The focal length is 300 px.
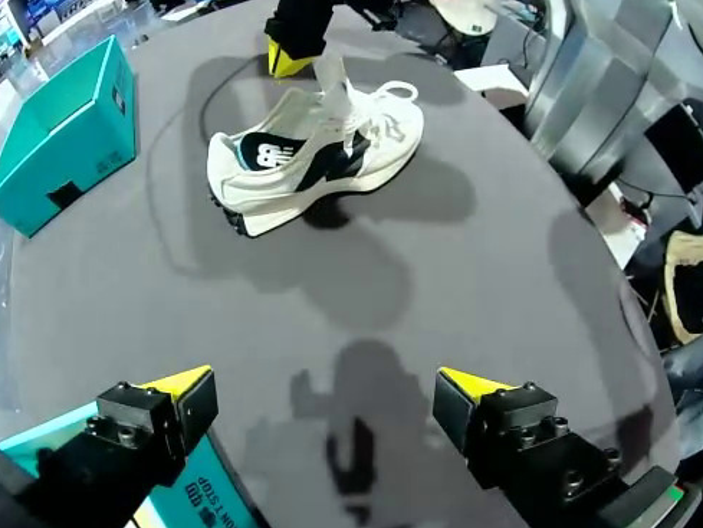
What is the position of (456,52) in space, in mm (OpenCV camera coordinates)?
(835, -1639, 1847)

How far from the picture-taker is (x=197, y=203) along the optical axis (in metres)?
0.37

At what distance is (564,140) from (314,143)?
27.51 inches

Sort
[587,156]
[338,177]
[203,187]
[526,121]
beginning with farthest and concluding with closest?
[526,121] > [587,156] > [203,187] > [338,177]

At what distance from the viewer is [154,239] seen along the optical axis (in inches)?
13.52

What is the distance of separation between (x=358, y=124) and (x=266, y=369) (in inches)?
10.86

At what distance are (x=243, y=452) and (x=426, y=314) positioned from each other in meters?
0.25

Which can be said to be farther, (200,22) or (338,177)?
(200,22)

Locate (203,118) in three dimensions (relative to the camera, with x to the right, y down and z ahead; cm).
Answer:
(-24.9, -24.8, 43.0)

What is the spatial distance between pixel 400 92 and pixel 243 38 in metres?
0.43

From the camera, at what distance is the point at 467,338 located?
312 mm

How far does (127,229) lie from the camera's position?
34.8 cm

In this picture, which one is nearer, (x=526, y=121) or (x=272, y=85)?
(x=272, y=85)

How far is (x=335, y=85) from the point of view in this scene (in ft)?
0.78

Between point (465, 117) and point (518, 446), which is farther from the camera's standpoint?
point (465, 117)

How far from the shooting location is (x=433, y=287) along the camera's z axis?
334mm

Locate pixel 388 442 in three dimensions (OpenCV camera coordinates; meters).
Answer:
(0.039, 0.181, 0.270)

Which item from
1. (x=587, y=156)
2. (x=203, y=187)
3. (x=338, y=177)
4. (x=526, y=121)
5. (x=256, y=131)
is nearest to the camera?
(x=256, y=131)

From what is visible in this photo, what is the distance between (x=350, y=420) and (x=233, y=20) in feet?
3.14

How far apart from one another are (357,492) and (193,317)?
0.862 feet

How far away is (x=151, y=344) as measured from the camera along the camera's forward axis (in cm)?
29.3

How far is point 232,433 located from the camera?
264 millimetres

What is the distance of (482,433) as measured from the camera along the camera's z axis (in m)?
0.08
